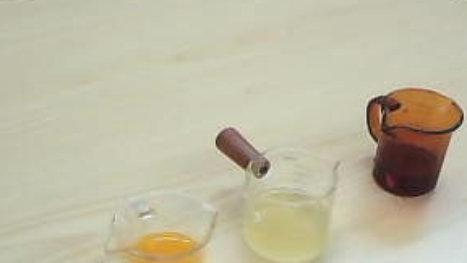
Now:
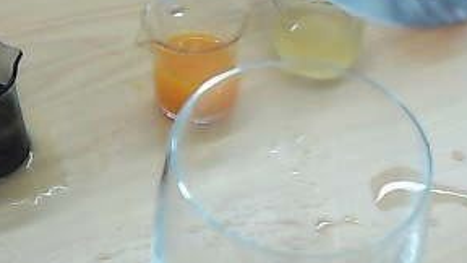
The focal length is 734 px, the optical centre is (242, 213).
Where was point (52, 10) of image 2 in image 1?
[23, 211]
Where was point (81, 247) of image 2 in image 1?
out of view
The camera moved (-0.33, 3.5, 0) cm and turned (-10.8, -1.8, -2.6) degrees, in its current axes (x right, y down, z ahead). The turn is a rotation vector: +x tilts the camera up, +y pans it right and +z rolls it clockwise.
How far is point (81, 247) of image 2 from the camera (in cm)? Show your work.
Match in image 1: out of view, so can't triangulate
Depth by eye ~ 39.0 cm
